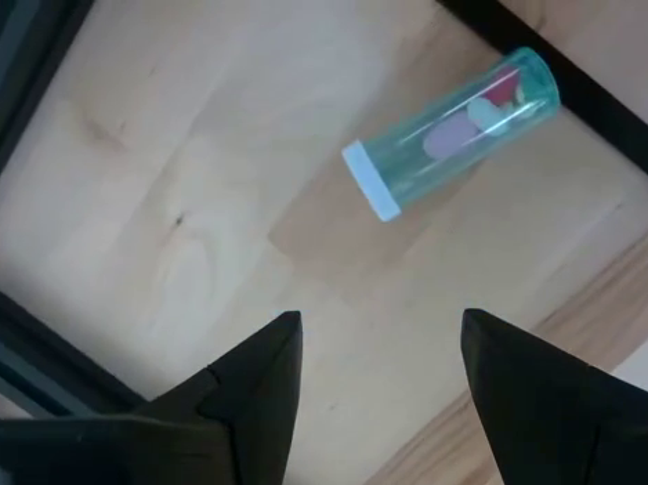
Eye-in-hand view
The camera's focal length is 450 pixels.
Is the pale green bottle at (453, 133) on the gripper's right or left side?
Right.

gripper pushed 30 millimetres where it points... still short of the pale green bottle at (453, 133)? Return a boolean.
True

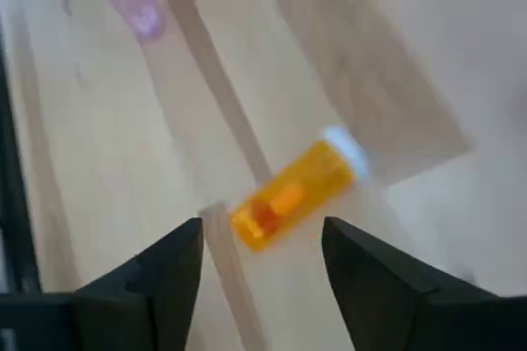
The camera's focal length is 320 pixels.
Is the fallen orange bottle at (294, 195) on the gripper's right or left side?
Right.

